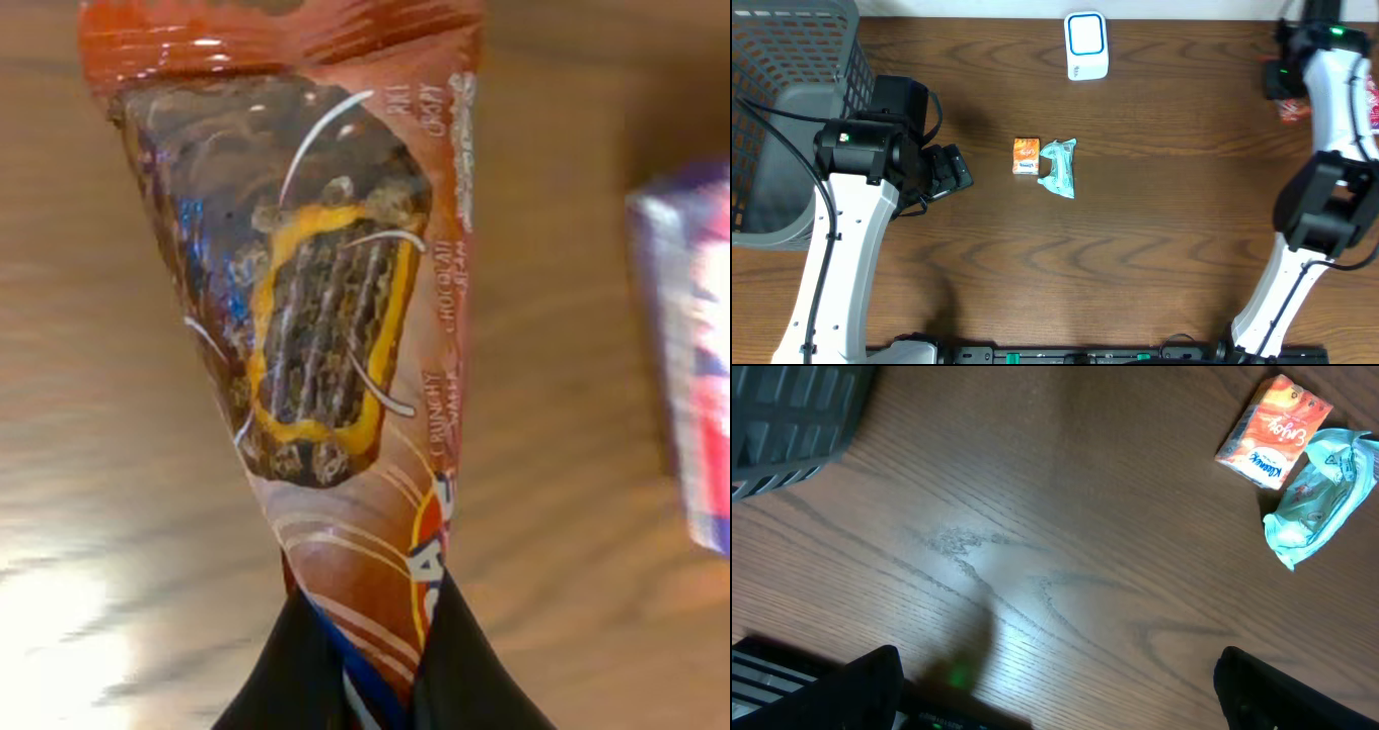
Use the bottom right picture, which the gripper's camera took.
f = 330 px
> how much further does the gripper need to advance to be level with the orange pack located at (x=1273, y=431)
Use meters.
0.199 meters.
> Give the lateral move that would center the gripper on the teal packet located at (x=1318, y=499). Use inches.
8.7 inches to the right.
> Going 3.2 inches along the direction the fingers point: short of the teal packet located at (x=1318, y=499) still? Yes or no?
Yes.
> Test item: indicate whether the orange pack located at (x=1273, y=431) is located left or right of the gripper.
Right.
